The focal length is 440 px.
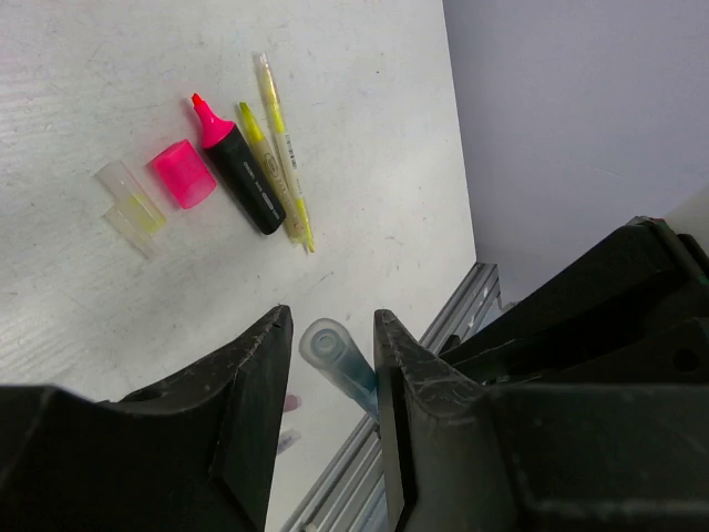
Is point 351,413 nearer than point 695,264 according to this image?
No

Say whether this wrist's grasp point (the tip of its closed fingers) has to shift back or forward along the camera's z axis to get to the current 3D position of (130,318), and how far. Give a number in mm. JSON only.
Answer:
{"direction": "forward", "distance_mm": 81}

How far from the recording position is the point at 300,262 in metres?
0.341

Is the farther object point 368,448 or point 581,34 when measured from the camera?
point 581,34

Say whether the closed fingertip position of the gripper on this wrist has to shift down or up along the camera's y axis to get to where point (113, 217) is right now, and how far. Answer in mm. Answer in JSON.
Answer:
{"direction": "up", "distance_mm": 43}

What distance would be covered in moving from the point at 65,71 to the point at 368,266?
0.928ft

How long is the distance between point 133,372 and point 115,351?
0.054 ft

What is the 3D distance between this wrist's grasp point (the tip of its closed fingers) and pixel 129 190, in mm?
136

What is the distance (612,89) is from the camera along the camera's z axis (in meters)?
0.532

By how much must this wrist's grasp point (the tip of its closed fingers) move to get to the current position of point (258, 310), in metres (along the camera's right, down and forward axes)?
(-0.056, 0.012, 0.158)

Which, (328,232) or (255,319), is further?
(328,232)

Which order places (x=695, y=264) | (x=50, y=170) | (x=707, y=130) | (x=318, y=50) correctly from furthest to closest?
(x=707, y=130), (x=318, y=50), (x=50, y=170), (x=695, y=264)

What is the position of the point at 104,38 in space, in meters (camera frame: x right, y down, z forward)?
(-0.120, -0.115, 0.213)

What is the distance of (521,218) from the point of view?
0.670 meters

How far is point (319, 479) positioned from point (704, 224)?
33.4 centimetres

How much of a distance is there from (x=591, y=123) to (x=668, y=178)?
0.391 feet

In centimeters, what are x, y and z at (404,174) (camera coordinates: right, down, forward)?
(6.4, -10.4, 47.2)

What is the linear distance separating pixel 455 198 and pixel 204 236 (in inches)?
16.16

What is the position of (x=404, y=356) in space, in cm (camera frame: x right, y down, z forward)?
(1.3, 2.0, 9.9)

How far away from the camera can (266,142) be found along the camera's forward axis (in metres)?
0.291

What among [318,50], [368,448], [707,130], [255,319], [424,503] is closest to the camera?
[424,503]

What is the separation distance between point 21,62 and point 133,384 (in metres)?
0.161

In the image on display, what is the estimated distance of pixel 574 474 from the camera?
0.099 ft

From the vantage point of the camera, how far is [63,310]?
20.4cm

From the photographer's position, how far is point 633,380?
5.53 inches

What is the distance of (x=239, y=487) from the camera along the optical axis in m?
0.089

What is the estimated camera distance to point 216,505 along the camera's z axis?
0.249ft
